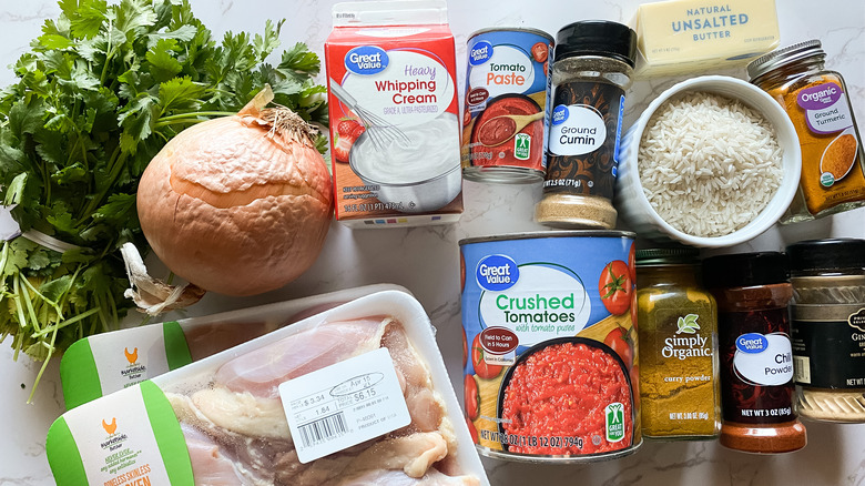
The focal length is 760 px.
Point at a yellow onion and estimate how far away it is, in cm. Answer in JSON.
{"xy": [237, 201], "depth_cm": 37.1}
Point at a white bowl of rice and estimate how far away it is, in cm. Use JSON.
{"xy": [709, 164], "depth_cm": 39.6}
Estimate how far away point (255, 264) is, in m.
0.384
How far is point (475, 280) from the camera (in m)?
0.386
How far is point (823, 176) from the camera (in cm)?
41.6
